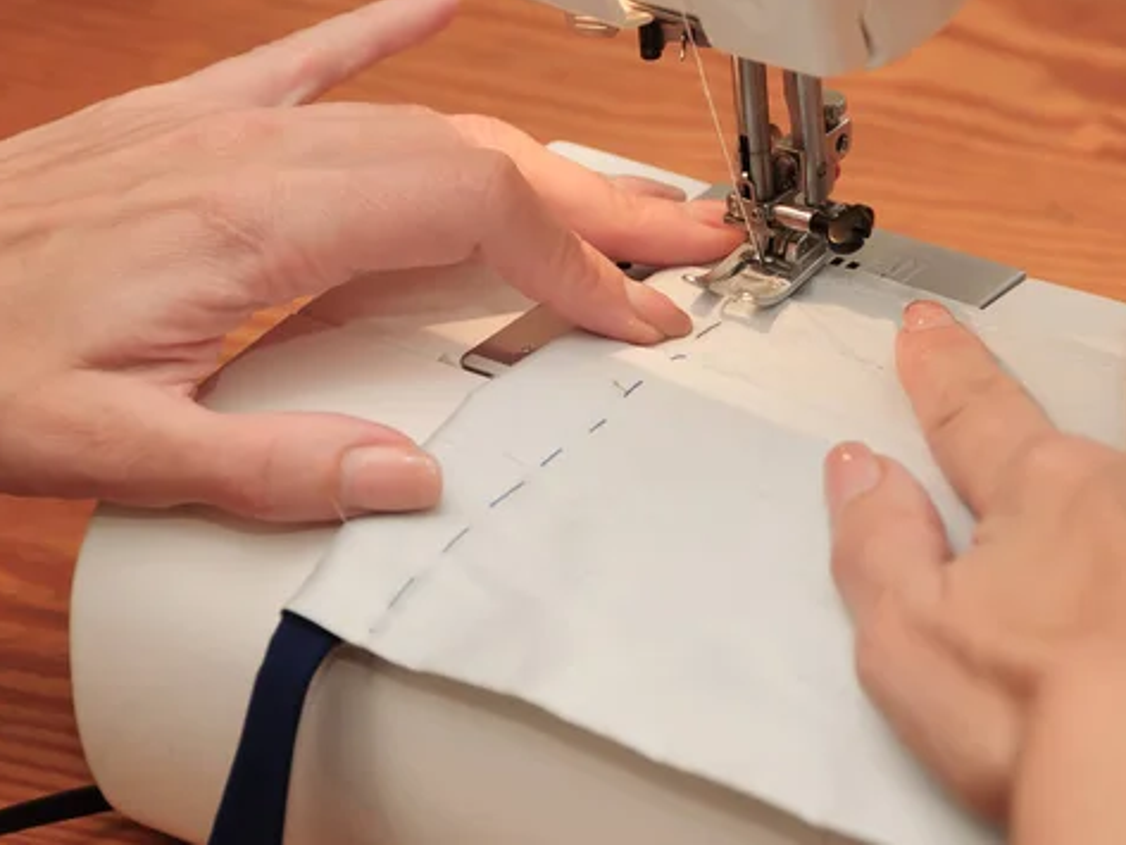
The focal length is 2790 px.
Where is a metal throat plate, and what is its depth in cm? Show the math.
Position in the image: (867, 263)
Endpoints: (463, 358), (1020, 272)
Span in the image = sqrt((1020 - 463)^2 + (358 - 272)^2) = 564 px
Actual span ≈ 10.3 cm
Distance = focal length * actual span / span in the image = 2790 * 10.3 / 564 = 51.0 cm
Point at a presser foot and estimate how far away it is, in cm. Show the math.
Position in the image: (762, 274)
Endpoints: (691, 284), (829, 258)
Span in the image = sqrt((829 - 691)^2 + (284 - 258)^2) = 140 px
Actual span ≈ 2.5 cm
Distance = focal length * actual span / span in the image = 2790 * 2.5 / 140 = 49.8 cm
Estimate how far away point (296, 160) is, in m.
0.482
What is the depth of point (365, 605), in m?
0.440
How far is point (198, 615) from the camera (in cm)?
45.4
